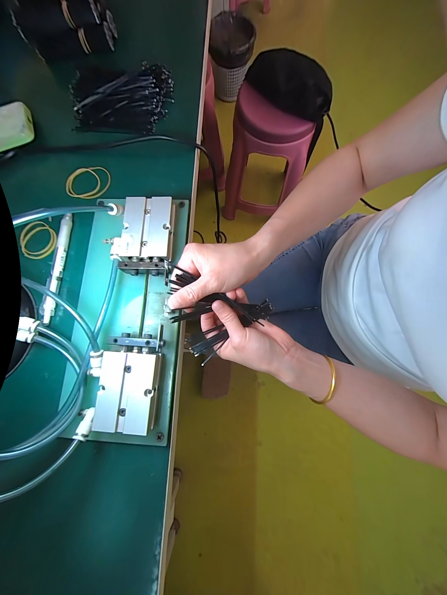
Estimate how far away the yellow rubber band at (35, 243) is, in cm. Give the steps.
Edges: (38, 221), (38, 260)
Real span parallel to the image plane: about 5.0 cm
Span in pixels = 260 - 221 = 39 px
Focal length: about 200 px
Depth = focal length * real span / span in pixels = 200 * 5.0 / 39 = 25.6 cm
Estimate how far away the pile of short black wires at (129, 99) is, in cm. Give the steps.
Edges: (72, 99), (174, 99)
Real span parallel to the image plane: about 14.7 cm
Span in pixels = 174 - 72 = 102 px
Depth = focal length * real span / span in pixels = 200 * 14.7 / 102 = 28.8 cm
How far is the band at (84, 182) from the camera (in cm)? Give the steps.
Edges: (65, 182), (111, 182)
Real span parallel to the image plane: about 6.2 cm
Span in pixels = 111 - 65 = 46 px
Depth = focal length * real span / span in pixels = 200 * 6.2 / 46 = 27.0 cm
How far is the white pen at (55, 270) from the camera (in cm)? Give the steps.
Edges: (70, 213), (44, 323)
Real span parallel to the image plane: about 14.0 cm
Span in pixels = sqrt((70 - 44)^2 + (323 - 213)^2) = 113 px
Depth = focal length * real span / span in pixels = 200 * 14.0 / 113 = 24.8 cm
